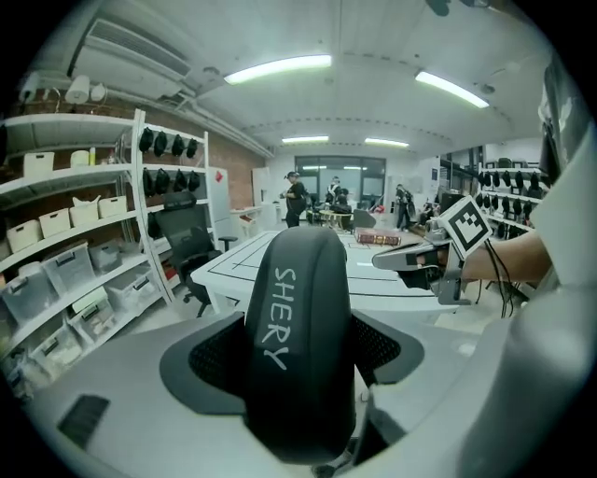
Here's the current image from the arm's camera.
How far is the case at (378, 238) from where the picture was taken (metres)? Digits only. 0.627
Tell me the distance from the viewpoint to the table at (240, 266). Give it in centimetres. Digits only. 46.6
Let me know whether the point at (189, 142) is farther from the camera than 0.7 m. Yes
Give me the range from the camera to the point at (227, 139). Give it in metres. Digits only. 2.862
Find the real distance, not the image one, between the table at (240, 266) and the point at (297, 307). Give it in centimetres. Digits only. 43.6
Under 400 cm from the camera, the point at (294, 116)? Yes
